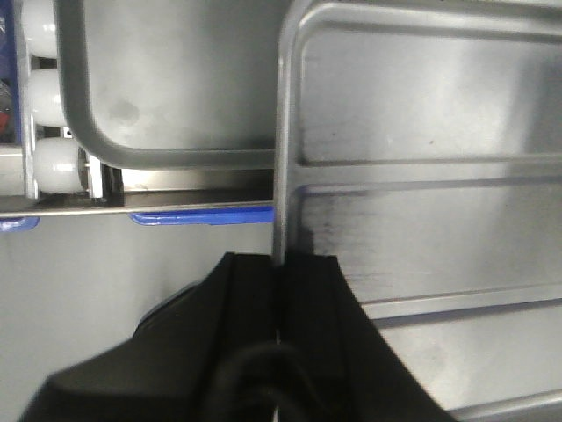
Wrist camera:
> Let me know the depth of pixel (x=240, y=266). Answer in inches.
4.2 inches, roughly.
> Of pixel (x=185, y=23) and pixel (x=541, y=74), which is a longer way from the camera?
That's pixel (x=185, y=23).
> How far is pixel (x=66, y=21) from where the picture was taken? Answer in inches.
Approximately 9.0 inches.
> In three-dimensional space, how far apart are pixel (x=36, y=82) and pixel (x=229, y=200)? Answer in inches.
Around 4.9 inches, point to point.
